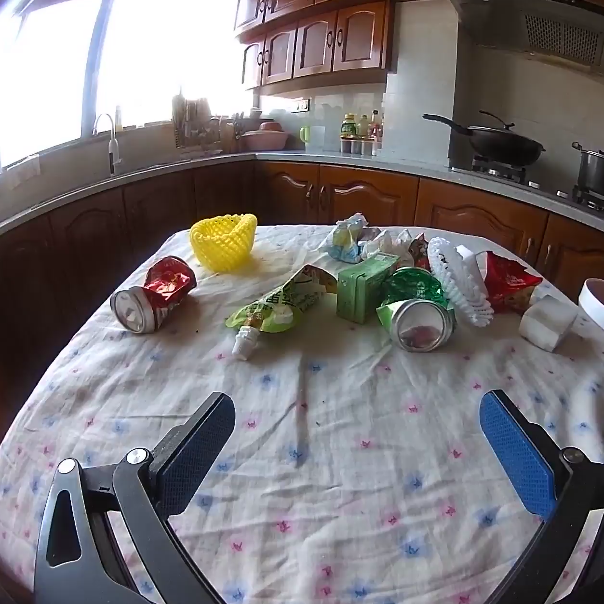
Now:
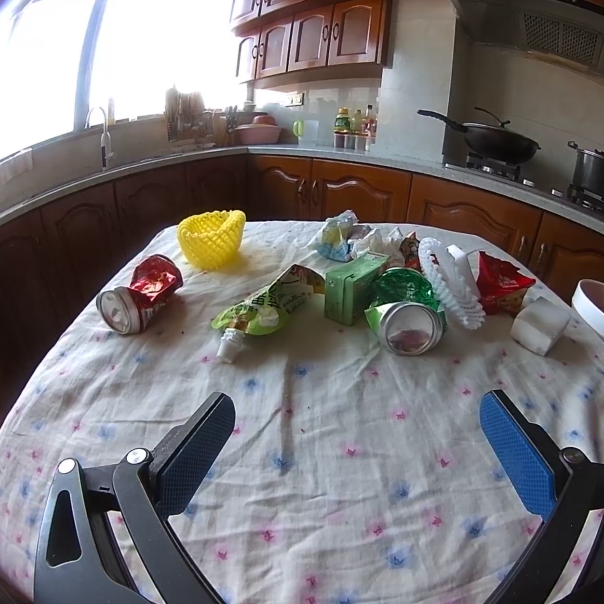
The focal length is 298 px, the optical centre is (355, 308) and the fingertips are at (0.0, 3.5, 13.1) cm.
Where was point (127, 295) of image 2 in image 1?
[142, 295]
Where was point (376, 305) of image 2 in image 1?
[387, 303]
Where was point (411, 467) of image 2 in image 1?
[425, 458]
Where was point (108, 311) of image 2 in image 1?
[122, 310]
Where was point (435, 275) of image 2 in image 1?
[444, 274]
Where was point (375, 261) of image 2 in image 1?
[386, 261]
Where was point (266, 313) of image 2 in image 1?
[280, 311]
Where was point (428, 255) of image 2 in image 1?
[437, 254]
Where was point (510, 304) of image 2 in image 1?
[517, 302]
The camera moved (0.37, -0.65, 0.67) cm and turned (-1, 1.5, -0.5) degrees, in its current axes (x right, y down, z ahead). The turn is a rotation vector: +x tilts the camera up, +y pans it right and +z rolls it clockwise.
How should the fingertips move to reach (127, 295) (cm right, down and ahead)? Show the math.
Same point in image 1: (142, 295)
Lens distortion: too large to triangulate
Estimated depth ≈ 21.2 cm
Right of the camera ≈ -20.6 cm
Down from the camera ≈ -1.2 cm
Offset = (right, down, depth) − fingertips = (-20.6, -1.2, 21.2) − (0.0, 3.5, 13.1) = (-20.6, -4.7, 8.1) cm
Between the fingers? no
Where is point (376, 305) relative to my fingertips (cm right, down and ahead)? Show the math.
Same point in image 1: (387, 303)
Lens distortion: small
Corrected for the turn = (387, 303) rotated by (1, -1.5, 0.5) degrees = (379, 298)
Disparity in y = 298 − 305 = -7 px, too small to triangulate
Estimated depth ≈ 26.4 cm
Right of the camera = (x − centre x) × depth ÷ focal length = (376 − 355) × 26.4 ÷ 298 = 1.9 cm
Down from the camera = (y − centre y) × depth ÷ focal length = (305 − 308) × 26.4 ÷ 298 = -0.3 cm
Offset = (right, down, depth) − fingertips = (1.9, -0.3, 26.4) − (0.0, 3.5, 13.1) = (1.9, -3.8, 13.3) cm
Between the fingers? no
